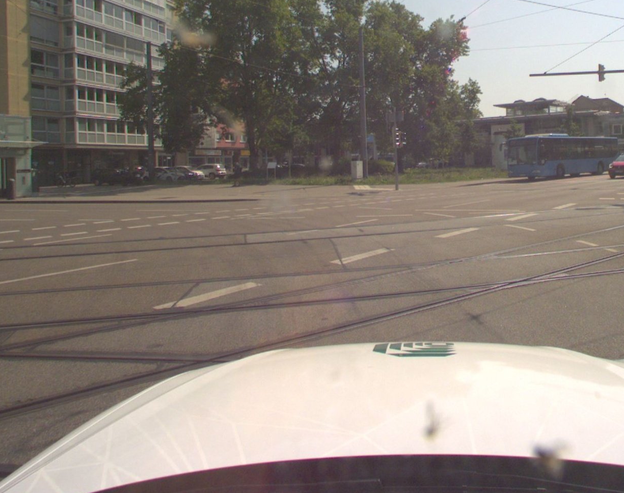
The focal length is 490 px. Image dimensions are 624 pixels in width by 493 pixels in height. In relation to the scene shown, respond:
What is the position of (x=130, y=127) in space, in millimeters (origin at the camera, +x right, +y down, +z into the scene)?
(-14121, -9669, 42325)

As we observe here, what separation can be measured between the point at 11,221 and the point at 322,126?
1561 inches

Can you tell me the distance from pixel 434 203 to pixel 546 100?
220 ft

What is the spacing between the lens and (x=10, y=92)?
137ft

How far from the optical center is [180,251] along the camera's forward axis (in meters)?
9.69

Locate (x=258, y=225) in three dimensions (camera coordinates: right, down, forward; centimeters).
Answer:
(-118, -54, 1258)

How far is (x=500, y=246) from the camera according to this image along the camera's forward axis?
8.09m

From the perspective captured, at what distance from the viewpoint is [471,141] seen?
53.1 meters

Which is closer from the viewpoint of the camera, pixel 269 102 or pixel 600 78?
pixel 600 78

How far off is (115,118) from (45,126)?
232 inches

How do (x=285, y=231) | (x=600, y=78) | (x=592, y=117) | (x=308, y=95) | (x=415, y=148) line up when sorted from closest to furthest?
(x=285, y=231)
(x=600, y=78)
(x=308, y=95)
(x=415, y=148)
(x=592, y=117)

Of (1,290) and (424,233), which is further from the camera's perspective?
(424,233)

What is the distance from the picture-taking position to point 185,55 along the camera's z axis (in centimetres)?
4033

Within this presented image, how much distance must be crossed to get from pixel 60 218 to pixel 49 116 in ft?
110

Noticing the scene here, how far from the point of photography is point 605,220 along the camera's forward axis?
10.2 meters

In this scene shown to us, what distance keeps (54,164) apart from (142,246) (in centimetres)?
4050

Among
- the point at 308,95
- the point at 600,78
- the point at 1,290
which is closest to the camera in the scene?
the point at 1,290

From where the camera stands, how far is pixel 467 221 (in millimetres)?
11316

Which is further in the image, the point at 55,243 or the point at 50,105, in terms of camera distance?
the point at 50,105

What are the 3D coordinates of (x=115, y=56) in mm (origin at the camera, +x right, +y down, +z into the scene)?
(-17903, -17749, 48336)

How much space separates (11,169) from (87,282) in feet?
81.6

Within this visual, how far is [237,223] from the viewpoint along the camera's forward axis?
13315mm

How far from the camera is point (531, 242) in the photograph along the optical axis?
833cm
